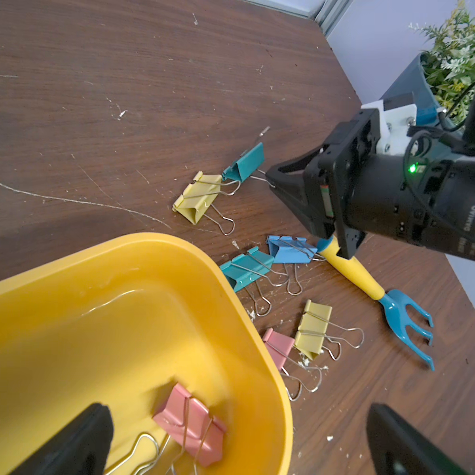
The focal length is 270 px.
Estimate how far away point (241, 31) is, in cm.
39.4
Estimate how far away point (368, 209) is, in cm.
19.4
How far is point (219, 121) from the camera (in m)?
0.314
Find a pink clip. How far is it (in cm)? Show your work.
Location: (188, 424)
Edge pixels: (166, 401), (222, 454)
Size in pixels = sqrt((222 - 166)^2 + (454 - 401)^2) = 77 px
Real size ≈ 5.3 cm
Depth = focal length * real size / size in pixels = 270 * 5.3 / 77 = 18.6 cm
